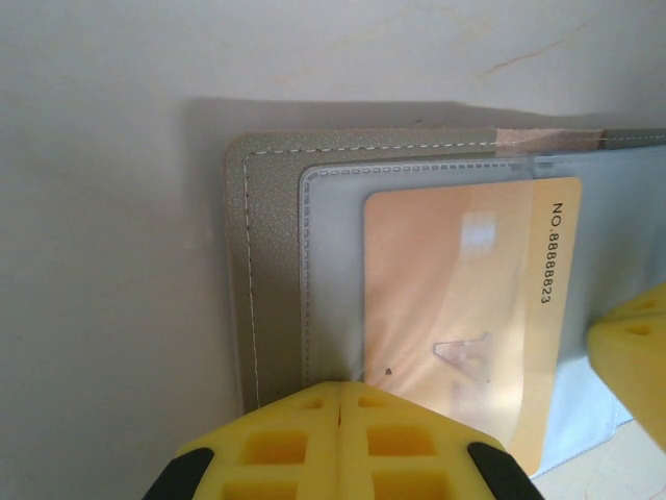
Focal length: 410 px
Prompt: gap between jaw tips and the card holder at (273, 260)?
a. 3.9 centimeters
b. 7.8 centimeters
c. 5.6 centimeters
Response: a.

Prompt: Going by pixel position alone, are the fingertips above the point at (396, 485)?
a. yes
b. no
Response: a.

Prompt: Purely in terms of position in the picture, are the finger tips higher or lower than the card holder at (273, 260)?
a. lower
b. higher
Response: a.

